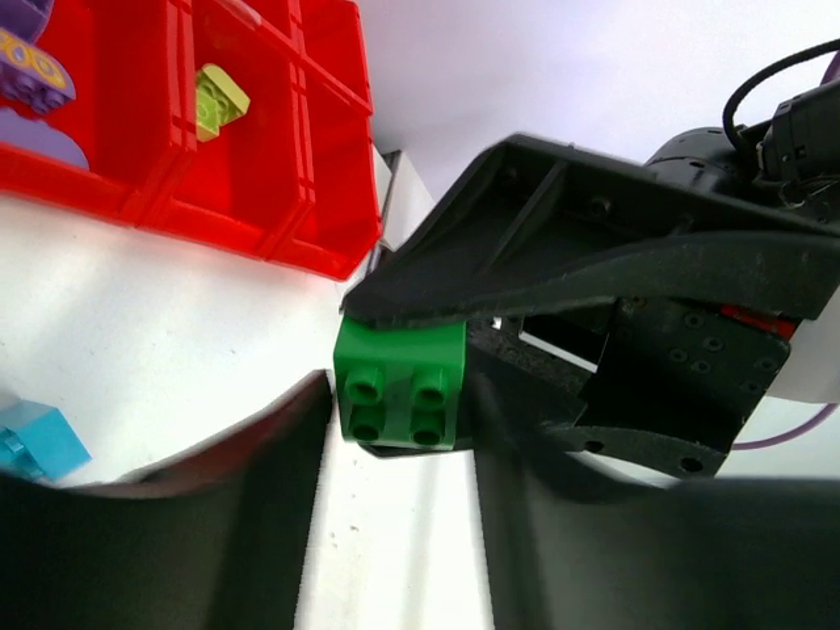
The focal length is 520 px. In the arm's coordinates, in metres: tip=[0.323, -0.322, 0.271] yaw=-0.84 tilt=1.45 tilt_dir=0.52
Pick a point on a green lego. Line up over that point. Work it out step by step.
Green lego: at (398, 377)
Going straight down, the gripper lands at: (34, 440)
Error right in the image: about -0.021 m (measured parallel to the ground, though from here the point appears right of the landing spot)
Error up in the image: about -0.008 m (measured parallel to the ground, though from here the point appears above the landing spot)
Image right, in the arm's axes = (cos(yaw), sin(yaw)) = (cos(-0.84), sin(-0.84)) = (0.667, -0.745)
Image up, in the arm's axes = (-sin(yaw), cos(yaw)) = (0.745, 0.667)
Move = error right * image right + error up * image up = -0.021 * (0.667, -0.745) + (-0.008) * (0.745, 0.667) = (-0.020, 0.010) m
New position = tip + move = (0.323, -0.322) + (-0.020, 0.010) = (0.303, -0.312) m
Length of the move = sqrt((-0.020)^2 + 0.010^2) = 0.022 m
Lined up before moving (within 0.02 m)? 0.022 >= 0.02, so no
